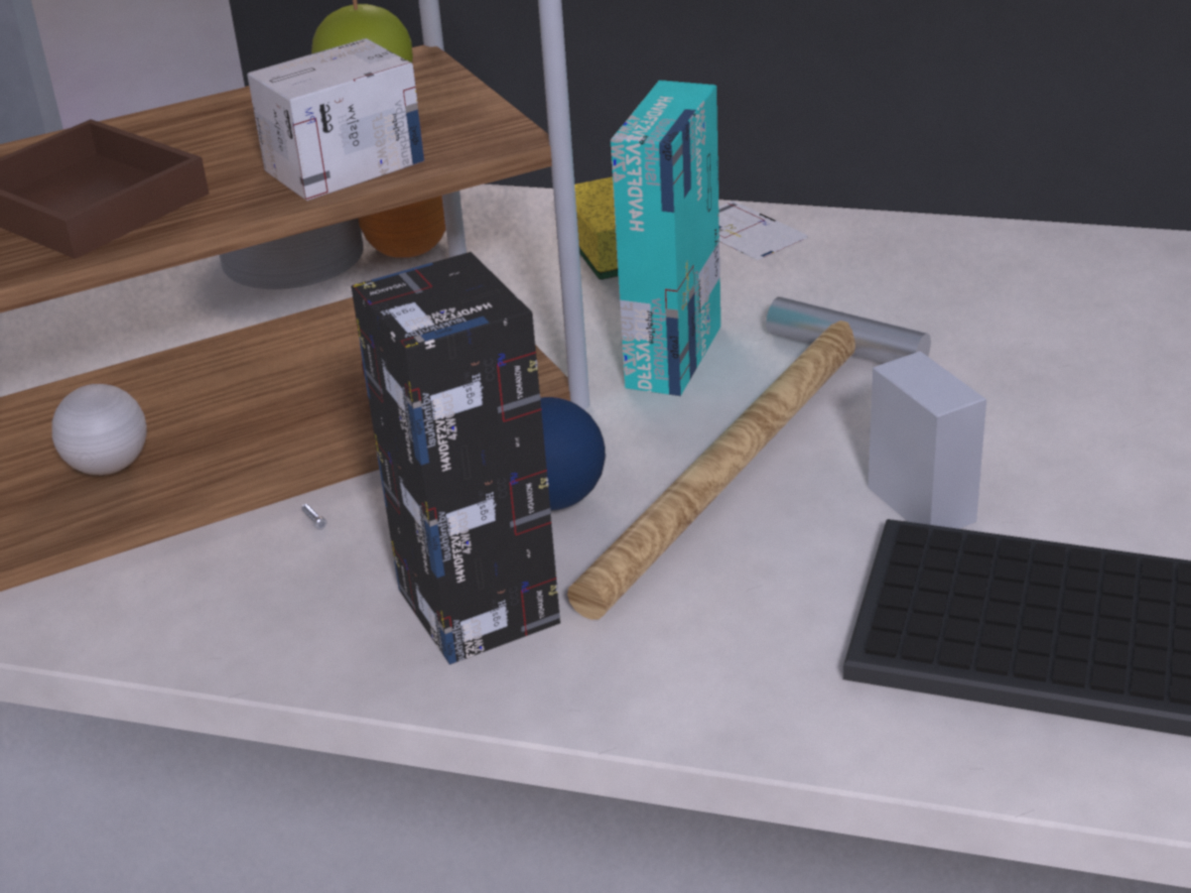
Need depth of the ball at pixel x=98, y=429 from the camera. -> 1039mm
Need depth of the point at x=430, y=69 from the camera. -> 1140mm
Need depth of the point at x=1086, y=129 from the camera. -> 1488mm
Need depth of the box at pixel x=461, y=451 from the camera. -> 859mm
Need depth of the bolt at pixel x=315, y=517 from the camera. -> 1036mm
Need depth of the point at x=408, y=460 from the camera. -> 872mm
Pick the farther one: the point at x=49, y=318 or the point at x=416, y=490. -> the point at x=49, y=318
